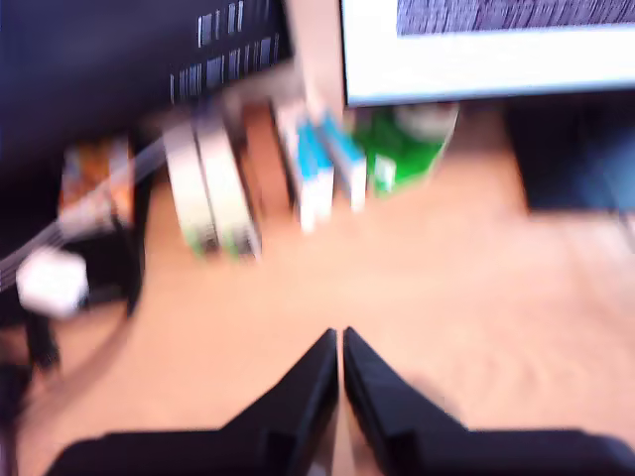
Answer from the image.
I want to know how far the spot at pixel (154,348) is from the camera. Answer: Depth: 41.1 cm.
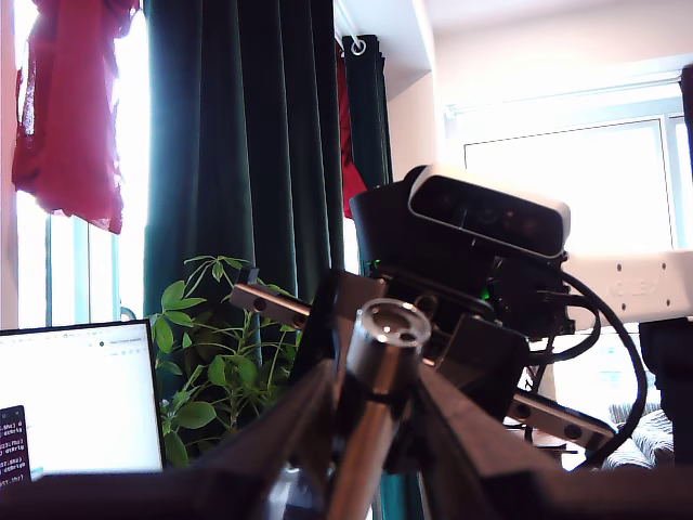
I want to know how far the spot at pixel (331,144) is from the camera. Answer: Depth: 185.5 cm.
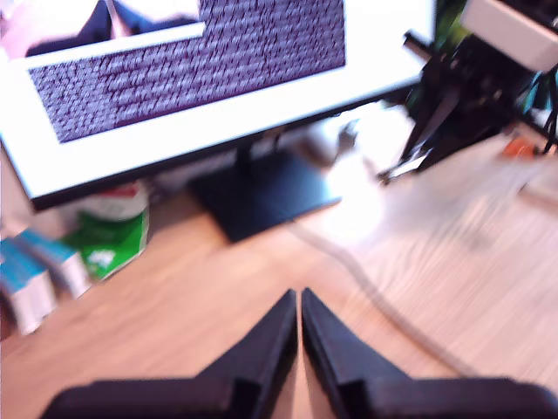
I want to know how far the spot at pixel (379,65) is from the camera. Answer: Depth: 56.2 cm.
